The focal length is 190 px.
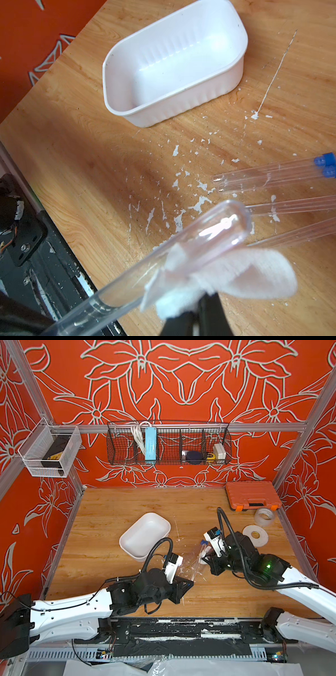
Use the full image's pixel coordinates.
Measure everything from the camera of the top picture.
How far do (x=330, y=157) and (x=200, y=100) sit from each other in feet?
0.67

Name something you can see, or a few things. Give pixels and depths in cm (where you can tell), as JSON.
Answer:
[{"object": "white plastic tray", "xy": [180, 98], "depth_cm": 29.7}, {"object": "white gauze wad", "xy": [253, 279]}]

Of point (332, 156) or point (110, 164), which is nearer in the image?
point (332, 156)

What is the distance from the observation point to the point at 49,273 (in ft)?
1.17

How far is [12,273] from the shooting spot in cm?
38.4

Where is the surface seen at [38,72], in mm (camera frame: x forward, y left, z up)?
(614, 374, 264)

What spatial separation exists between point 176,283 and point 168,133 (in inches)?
11.20

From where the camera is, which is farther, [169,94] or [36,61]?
[36,61]

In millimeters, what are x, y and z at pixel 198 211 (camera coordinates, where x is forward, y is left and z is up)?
(277, -47, -60)

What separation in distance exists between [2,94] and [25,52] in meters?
0.12

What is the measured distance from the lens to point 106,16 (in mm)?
556

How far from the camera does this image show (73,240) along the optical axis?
35.4cm

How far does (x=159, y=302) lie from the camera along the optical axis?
0.07m

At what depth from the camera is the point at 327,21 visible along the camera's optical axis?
10.97 inches

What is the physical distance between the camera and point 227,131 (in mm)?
296

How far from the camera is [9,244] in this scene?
1.324 ft

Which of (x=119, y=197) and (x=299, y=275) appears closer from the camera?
(x=299, y=275)

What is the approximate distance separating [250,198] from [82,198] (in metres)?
0.30
